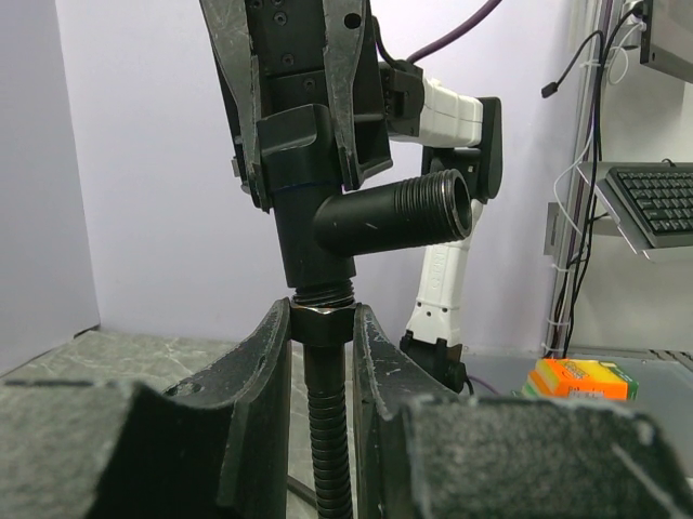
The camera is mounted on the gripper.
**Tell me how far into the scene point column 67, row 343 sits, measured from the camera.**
35.3 inches

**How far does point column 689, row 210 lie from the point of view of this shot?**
25.1 inches

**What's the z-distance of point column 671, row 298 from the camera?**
34.7 inches

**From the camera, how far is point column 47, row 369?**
31.0 inches

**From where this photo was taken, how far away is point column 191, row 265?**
36.6 inches

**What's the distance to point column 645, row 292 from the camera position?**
34.8 inches

